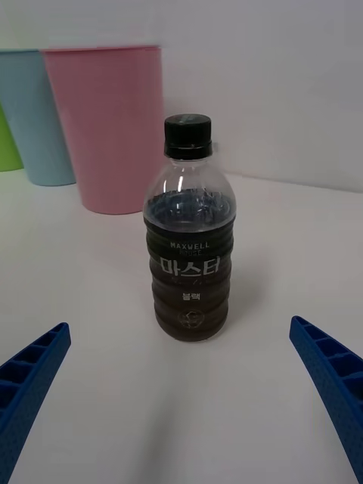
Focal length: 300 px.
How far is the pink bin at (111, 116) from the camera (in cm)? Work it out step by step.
True size ~ 21.7 cm
Edges: (101, 49), (108, 213)
Apparent size = sqrt((108 - 101)**2 + (213 - 49)**2) = 164 px
Distance from the camera = focal length * true size / apparent size = 300 * 21.7 / 164 = 39.7 cm
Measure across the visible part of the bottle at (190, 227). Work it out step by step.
True size ~ 6.1 cm
Edges: (147, 227), (232, 227)
Apparent size = 232 - 147 = 85 px
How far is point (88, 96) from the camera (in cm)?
36.6
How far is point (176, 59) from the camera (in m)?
0.52
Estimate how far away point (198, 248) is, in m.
0.20
